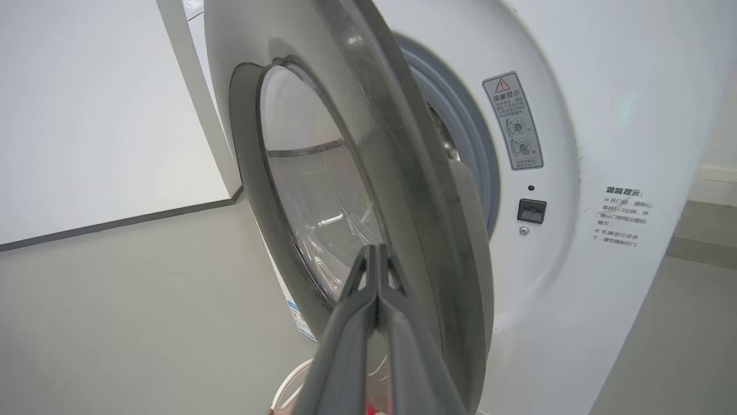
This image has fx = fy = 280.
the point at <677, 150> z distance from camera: 17.5 centimeters
